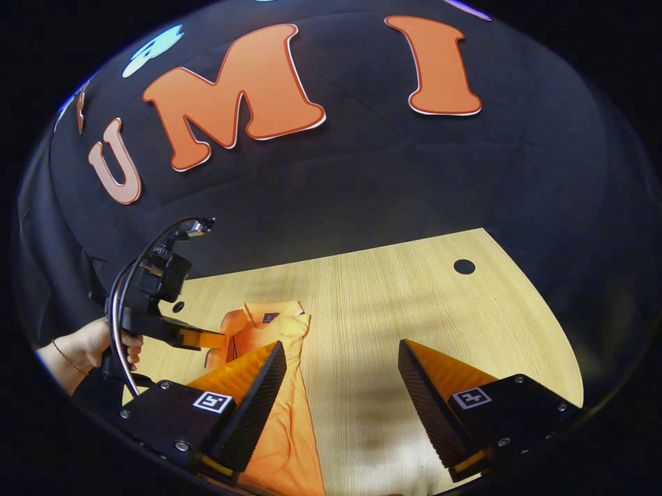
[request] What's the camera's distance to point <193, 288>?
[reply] Approximately 63.8 centimetres.
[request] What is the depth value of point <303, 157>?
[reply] Approximately 40.2 centimetres.
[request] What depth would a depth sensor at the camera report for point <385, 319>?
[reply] Approximately 40.3 centimetres.
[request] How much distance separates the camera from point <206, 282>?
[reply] Approximately 65.2 centimetres.
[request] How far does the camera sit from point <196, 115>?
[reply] Approximately 31.0 centimetres.
